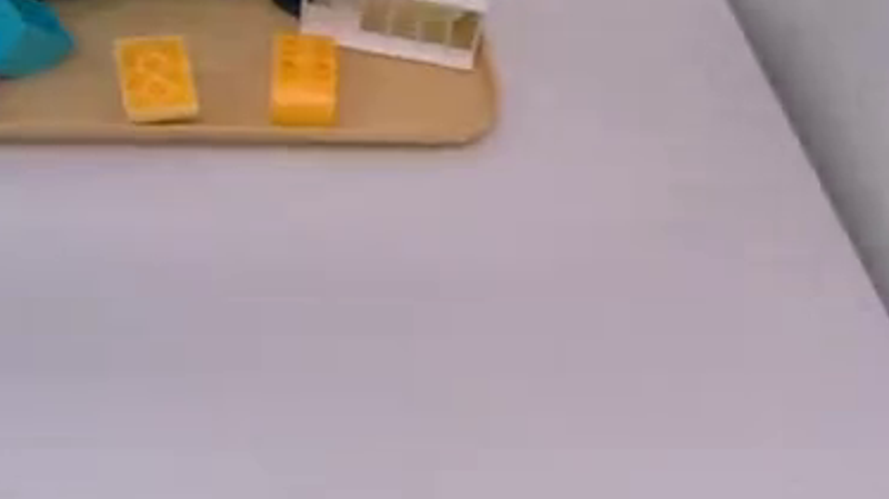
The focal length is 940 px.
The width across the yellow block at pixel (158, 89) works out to 1.3 in.
